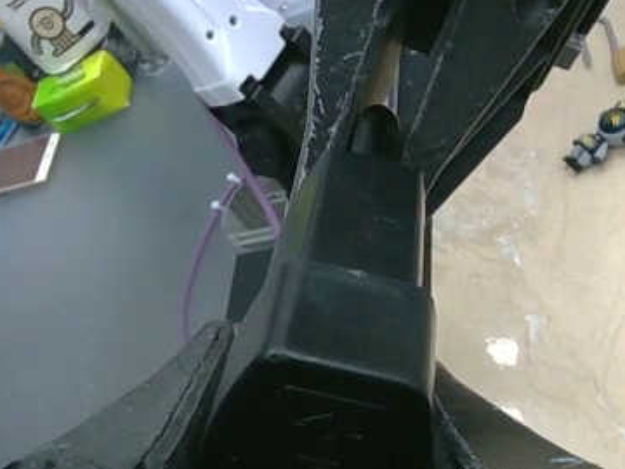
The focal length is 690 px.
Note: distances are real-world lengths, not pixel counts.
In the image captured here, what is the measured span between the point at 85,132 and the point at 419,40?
71.9cm

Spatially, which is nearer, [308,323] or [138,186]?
[308,323]

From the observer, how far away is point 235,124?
482 millimetres

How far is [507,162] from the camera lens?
20.19 inches

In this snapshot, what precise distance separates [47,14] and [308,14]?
0.284 m

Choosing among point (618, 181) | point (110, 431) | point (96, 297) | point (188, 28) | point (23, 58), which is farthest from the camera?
point (23, 58)

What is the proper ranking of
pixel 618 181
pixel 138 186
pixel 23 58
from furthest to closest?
pixel 23 58, pixel 138 186, pixel 618 181

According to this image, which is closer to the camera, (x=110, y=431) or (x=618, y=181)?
(x=110, y=431)

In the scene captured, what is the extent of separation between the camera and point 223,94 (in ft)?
1.484

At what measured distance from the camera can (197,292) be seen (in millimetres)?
579

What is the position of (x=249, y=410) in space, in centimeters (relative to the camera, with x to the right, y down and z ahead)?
(-0.8, 2.3, 8.9)

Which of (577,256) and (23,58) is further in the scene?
(23,58)

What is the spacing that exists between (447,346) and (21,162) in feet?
1.943

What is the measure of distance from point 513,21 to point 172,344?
47.8 cm

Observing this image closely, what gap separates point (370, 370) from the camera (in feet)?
0.260

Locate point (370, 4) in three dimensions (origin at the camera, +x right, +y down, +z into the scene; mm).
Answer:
(11, -43, 130)

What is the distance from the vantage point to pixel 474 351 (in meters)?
0.441

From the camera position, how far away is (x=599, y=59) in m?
0.526

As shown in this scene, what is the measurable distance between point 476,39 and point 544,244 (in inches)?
14.18

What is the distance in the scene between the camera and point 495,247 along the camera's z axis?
477 millimetres

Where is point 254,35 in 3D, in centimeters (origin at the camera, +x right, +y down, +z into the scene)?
(-3.7, -12.8, 44.4)

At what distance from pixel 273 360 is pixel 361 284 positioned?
0.061 feet

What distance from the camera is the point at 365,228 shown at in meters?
0.100
